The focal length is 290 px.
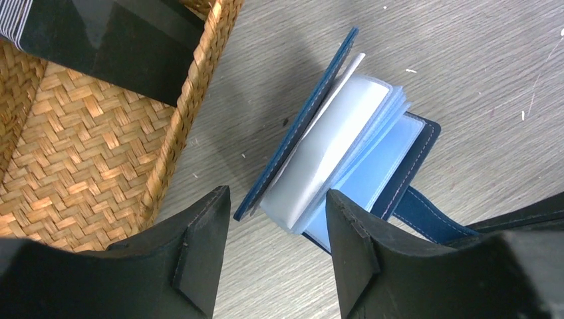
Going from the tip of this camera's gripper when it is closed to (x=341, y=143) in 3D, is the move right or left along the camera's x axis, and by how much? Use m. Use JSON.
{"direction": "right", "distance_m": 0.034}

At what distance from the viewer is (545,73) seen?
25.5 cm

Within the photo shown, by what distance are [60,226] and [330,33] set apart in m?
0.215

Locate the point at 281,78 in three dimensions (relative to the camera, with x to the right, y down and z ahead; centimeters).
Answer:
(0.0, -5.6, 19.7)

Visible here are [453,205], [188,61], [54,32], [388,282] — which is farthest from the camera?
[453,205]

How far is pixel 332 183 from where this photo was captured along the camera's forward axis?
15.6cm

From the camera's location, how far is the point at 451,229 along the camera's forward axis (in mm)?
146

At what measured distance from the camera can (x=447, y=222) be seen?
0.148 m

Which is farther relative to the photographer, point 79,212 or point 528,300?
point 79,212

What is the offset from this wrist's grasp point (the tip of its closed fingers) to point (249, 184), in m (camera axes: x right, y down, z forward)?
(-0.020, -0.001, 0.052)

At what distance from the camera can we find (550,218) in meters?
0.111

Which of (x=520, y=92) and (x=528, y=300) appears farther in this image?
(x=520, y=92)

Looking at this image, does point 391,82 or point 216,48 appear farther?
point 391,82

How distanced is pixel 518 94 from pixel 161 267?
31.2 centimetres

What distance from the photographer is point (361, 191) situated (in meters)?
0.171

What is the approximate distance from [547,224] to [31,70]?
251 mm

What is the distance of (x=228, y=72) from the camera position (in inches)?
7.41

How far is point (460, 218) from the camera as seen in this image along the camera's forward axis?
0.254m

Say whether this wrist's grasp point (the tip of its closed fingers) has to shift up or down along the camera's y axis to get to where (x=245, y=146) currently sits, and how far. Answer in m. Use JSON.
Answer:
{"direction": "up", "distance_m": 0.028}

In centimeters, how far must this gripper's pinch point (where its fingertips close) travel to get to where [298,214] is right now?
1.7

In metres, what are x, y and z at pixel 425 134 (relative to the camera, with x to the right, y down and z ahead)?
(0.083, -0.015, 0.166)

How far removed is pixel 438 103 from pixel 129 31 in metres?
0.222

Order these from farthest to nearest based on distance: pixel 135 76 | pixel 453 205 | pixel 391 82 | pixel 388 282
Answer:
1. pixel 453 205
2. pixel 391 82
3. pixel 135 76
4. pixel 388 282

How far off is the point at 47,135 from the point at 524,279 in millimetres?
214

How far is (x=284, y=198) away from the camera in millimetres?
157

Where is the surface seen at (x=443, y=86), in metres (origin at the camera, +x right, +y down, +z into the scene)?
(0.131, -0.060, 0.231)

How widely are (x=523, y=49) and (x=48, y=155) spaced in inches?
14.45
